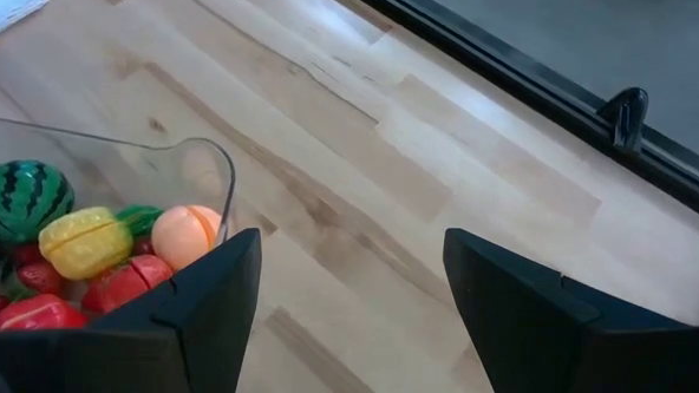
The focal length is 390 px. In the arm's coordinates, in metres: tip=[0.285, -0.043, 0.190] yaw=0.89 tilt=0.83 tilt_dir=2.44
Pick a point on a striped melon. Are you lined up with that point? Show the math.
Striped melon: at (18, 198)
Where the gripper would land if lowered vertically: (331, 327)
Error right in the picture ~ -0.214 m
Error up in the picture ~ 0.071 m
Picture right, in the arm's axes = (cos(yaw), sin(yaw)) = (cos(0.89), sin(0.89)) = (0.629, 0.777)
Picture up, in the arm's axes = (-sin(yaw), cos(yaw)) = (-0.777, 0.629)
Move = error right * picture right + error up * picture up = -0.214 * (0.629, 0.777) + 0.071 * (-0.777, 0.629) = (-0.190, -0.122) m
Goal = tip + move = (0.285, -0.043) + (-0.190, -0.122) = (0.095, -0.165) m
Distance to move = sqrt((-0.190)**2 + (-0.122)**2) = 0.226 m
Lined up (within 0.02 m)? 0.226 >= 0.02, so no
